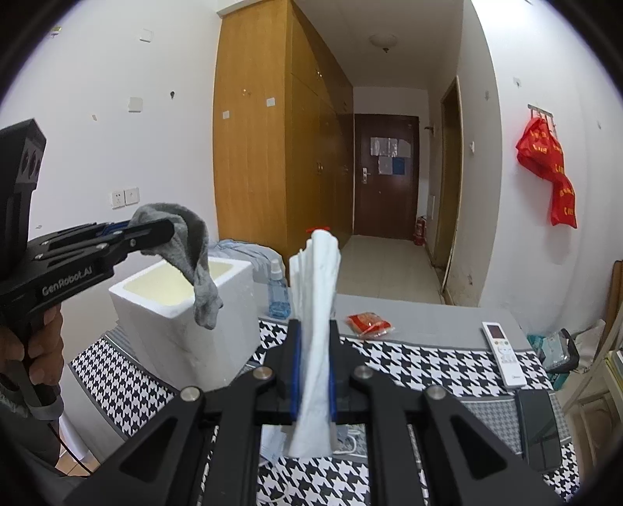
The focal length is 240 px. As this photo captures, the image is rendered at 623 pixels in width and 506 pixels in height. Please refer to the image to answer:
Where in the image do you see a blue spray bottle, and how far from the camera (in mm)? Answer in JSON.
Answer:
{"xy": [278, 296], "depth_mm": 489}

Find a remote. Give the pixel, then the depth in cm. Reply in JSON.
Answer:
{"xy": [502, 352], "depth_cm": 31.0}

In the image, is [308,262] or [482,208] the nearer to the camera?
[308,262]

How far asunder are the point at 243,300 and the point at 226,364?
10.2cm

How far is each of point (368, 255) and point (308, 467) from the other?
9.741 ft

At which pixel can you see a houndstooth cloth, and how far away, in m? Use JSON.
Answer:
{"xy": [428, 358], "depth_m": 0.361}

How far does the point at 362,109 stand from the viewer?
3.189m

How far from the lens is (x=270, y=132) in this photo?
1.331 meters

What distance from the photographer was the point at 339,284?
2305mm

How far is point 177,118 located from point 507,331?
1823 mm

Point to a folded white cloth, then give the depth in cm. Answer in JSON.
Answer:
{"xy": [317, 323], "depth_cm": 10.4}

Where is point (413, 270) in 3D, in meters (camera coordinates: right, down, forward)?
(1.178, 0.063, 2.590)

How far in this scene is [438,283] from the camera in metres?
2.251

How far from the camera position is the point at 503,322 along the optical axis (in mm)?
421

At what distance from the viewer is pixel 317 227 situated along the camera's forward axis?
2.152 meters

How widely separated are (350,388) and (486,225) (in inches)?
59.47

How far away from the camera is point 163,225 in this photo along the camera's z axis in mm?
151

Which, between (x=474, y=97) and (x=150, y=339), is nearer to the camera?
(x=150, y=339)

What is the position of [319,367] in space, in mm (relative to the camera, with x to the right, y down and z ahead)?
(3, 40, 88)

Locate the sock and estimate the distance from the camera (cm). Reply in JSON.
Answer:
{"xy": [195, 265], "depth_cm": 19.6}

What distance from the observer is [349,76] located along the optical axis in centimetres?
266.7

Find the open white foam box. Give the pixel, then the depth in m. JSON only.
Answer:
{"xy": [179, 308], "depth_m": 0.234}

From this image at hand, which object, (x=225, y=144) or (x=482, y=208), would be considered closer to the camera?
(x=482, y=208)
